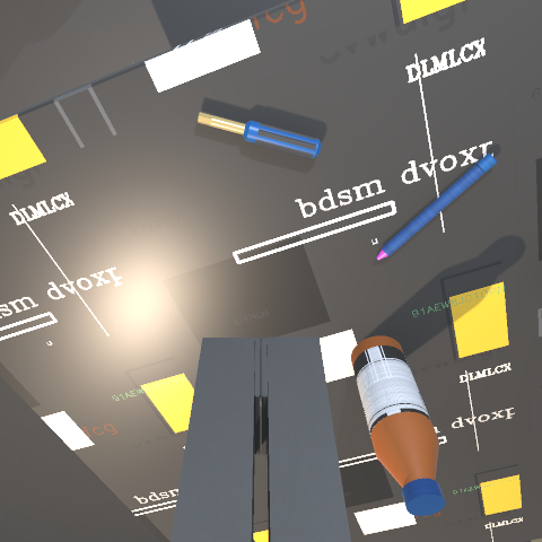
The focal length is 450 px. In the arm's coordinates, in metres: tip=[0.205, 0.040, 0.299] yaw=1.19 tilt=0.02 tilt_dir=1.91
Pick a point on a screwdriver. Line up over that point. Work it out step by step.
Screwdriver: pixel (268, 136)
Going straight down, the gripper lands at: (255, 97)
Gap right in the picture ≈ 0.010 m
Gap up in the picture ≈ -0.024 m
Picture right, in the arm's axes = (cos(yaw), sin(yaw)) = (cos(1.19), sin(1.19)) = (0.372, 0.928)
Picture up, in the arm's axes = (-sin(yaw), cos(yaw)) = (-0.928, 0.372)
Move = gap right × picture right + gap up × picture up = 0.010 × (0.372, 0.928) + (-0.024) × (-0.928, 0.372) = (0.026, 0.000) m
Target = tip + move = (0.205, 0.040) + (0.026, 0.000) = (0.231, 0.040) m
Length of the move = √(0.026² + 0.000²) = 0.026 m
Already lined up (within 0.02 m)? 0.026 ≥ 0.02, so no
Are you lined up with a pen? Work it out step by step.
Pen: pixel (437, 206)
Going straight down, the gripper lands at: (255, 97)
Gap right in the picture ≈ 0.154 m
Gap up in the picture ≈ -0.086 m
Picture right, in the arm's axes = (cos(yaw), sin(yaw)) = (cos(1.19), sin(1.19)) = (0.372, 0.928)
Picture up, in the arm's axes = (-sin(yaw), cos(yaw)) = (-0.928, 0.372)
Move = gap right × picture right + gap up × picture up = 0.154 × (0.372, 0.928) + (-0.086) × (-0.928, 0.372) = (0.137, 0.111) m
Target = tip + move = (0.205, 0.040) + (0.137, 0.111) = (0.342, 0.151) m
Length of the move = √(0.137² + 0.111²) = 0.176 m
Lined up (within 0.02 m)? 0.176 ≥ 0.02, so no
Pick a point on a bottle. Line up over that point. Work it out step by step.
Bottle: pixel (399, 422)
Going straight down, the gripper lands at: (255, 97)
Gap right in the picture ≈ 0.118 m
Gap up in the picture ≈ -0.239 m
Picture right, in the arm's axes = (cos(yaw), sin(yaw)) = (cos(1.19), sin(1.19)) = (0.372, 0.928)
Picture up, in the arm's axes = (-sin(yaw), cos(yaw)) = (-0.928, 0.372)
Move = gap right × picture right + gap up × picture up = 0.118 × (0.372, 0.928) + (-0.239) × (-0.928, 0.372) = (0.266, 0.021) m
Target = tip + move = (0.205, 0.040) + (0.266, 0.021) = (0.471, 0.061) m
Length of the move = √(0.266² + 0.021²) = 0.267 m
Already lined up (within 0.02 m)? 0.267 ≥ 0.02, so no
